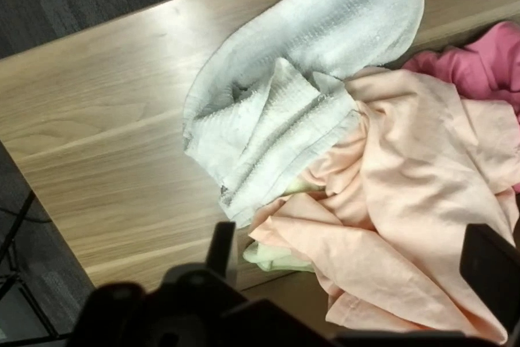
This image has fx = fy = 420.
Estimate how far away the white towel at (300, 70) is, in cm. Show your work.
True size ≈ 15.1 cm
Endpoints: (254, 18), (353, 128)
Size in pixels = √((353 - 254)² + (128 - 18)²) = 148 px
Distance from the camera = focal length · true size / size in pixels = 420 · 15.1 / 148 = 42.9 cm
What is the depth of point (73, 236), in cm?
55.3
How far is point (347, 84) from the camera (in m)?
0.42
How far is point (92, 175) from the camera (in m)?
0.51
